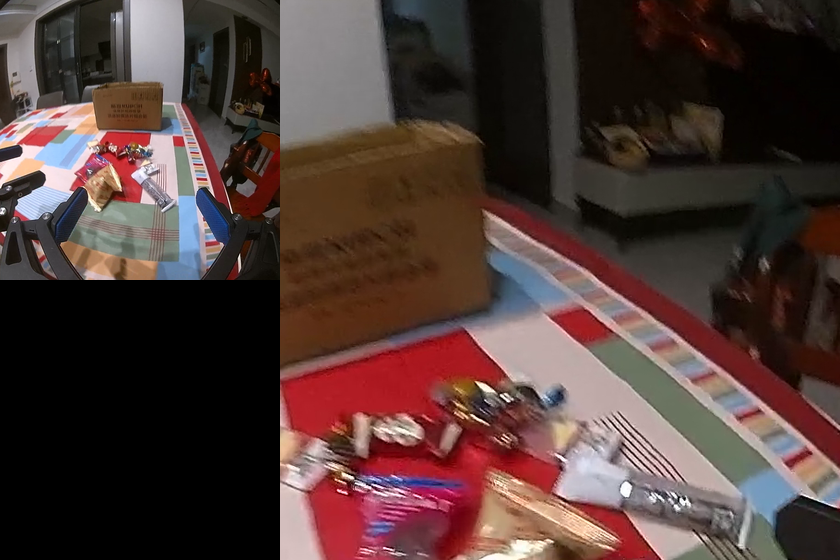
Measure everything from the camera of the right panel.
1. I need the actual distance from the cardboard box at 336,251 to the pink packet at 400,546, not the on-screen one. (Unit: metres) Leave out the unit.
0.231
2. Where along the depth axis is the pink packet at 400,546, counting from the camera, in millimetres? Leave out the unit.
229
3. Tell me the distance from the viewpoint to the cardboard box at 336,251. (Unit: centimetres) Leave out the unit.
38.6
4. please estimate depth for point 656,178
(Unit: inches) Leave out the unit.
98.8
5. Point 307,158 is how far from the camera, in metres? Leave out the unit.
0.480
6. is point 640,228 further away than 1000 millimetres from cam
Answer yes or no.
Yes
